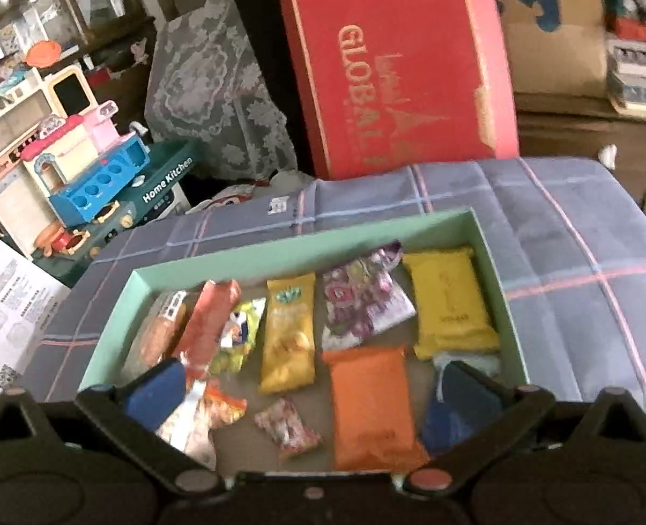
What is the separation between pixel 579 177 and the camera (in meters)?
0.439

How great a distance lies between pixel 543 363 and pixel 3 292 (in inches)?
30.96

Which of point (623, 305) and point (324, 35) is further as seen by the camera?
point (324, 35)

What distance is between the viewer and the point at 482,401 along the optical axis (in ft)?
0.310

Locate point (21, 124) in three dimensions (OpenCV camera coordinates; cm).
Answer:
(-73.1, -33.9, 72.2)

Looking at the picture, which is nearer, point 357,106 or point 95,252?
point 357,106

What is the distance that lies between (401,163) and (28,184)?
882mm

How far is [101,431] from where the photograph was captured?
65mm

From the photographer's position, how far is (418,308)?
1.074ft

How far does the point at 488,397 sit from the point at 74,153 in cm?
103.1

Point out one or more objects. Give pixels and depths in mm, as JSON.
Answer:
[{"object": "green tray", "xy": [484, 258], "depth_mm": 319}, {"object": "orange pack", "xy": [370, 406], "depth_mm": 272}, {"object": "small red-and-white candy", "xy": [287, 425], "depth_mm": 291}, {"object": "long orange packet", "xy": [207, 326], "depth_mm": 390}, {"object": "red box", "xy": [400, 63], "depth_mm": 540}, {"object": "blue plaid cloth", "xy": [593, 245], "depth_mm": 344}]

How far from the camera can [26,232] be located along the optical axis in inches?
31.24

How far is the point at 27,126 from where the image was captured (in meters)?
0.740

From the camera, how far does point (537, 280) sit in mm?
335

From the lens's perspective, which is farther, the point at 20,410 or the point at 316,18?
the point at 316,18

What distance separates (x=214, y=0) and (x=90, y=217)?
2.292 ft

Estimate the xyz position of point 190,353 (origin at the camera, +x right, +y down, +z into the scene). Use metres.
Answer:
(-0.130, 0.090, 0.371)

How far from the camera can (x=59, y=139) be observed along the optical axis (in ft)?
2.562
